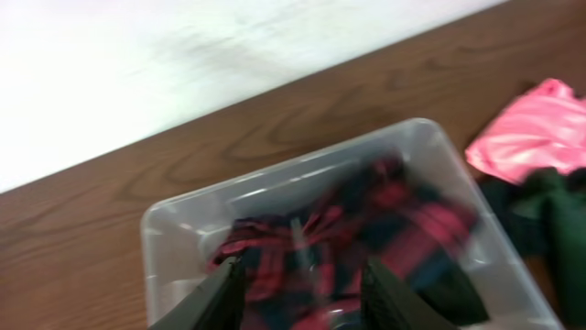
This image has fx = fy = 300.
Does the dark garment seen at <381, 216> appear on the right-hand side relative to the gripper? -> yep
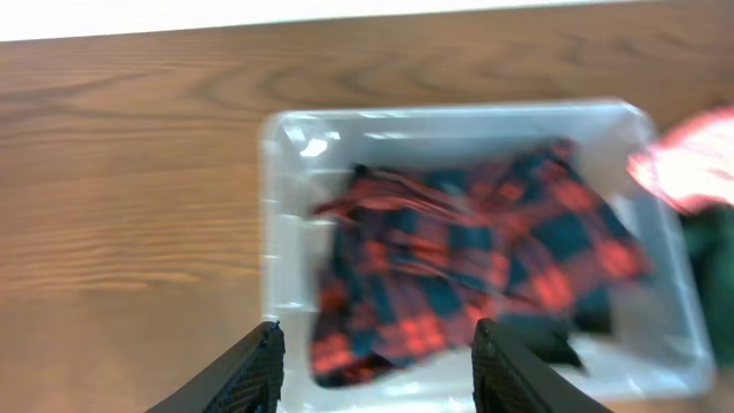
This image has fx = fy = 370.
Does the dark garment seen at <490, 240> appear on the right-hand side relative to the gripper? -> yep
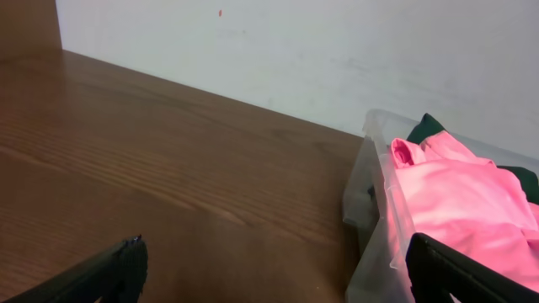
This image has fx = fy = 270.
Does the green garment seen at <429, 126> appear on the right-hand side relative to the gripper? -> yep
